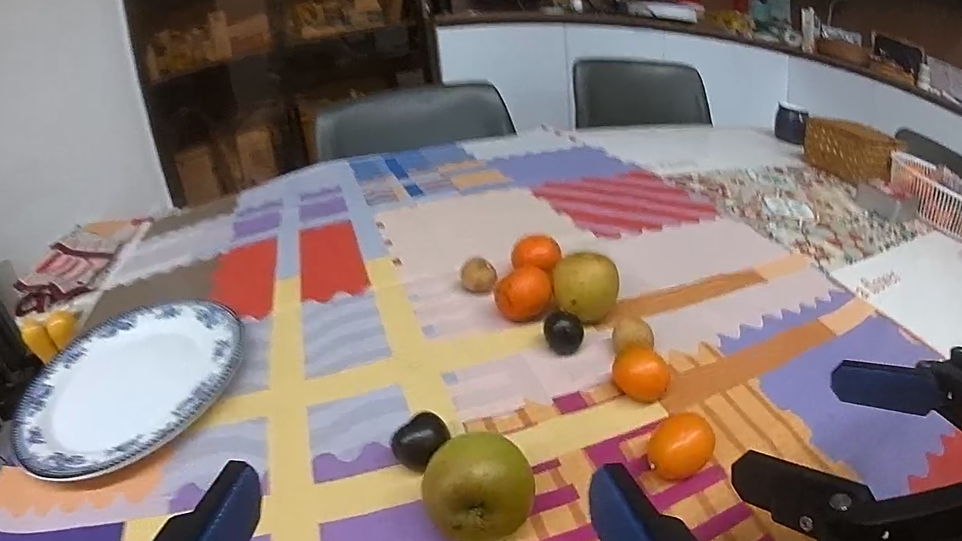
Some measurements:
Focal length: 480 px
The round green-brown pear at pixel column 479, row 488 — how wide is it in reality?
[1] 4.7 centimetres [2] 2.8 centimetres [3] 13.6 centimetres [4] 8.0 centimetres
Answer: [1]
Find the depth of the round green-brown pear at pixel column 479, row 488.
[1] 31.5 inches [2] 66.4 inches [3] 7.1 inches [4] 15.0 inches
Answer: [3]
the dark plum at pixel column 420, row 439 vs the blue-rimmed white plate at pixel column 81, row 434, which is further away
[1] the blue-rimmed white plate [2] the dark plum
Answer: [1]
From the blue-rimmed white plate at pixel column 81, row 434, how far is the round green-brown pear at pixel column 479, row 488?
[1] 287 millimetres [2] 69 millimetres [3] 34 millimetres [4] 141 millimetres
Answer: [1]
